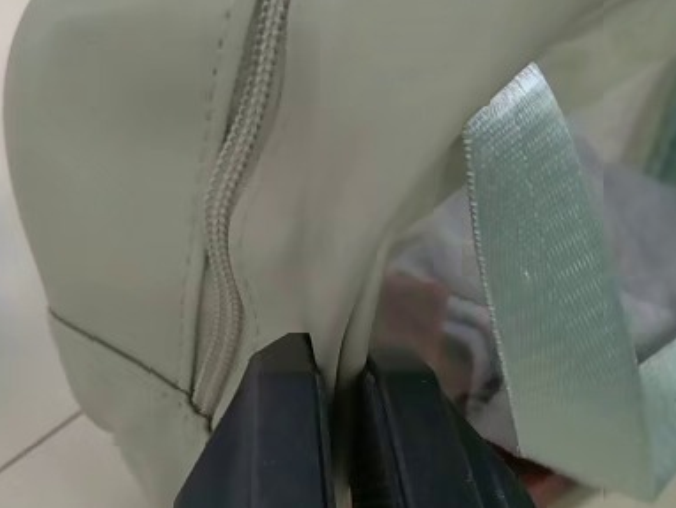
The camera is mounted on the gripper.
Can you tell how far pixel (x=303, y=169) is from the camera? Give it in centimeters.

9.9 centimeters.

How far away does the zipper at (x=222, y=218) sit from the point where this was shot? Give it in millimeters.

108 millimeters.

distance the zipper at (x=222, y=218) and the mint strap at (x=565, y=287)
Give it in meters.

0.051 meters.

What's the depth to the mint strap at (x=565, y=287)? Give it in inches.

4.0 inches.

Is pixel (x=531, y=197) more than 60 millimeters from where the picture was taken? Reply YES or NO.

YES.

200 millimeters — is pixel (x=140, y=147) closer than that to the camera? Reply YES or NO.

YES.

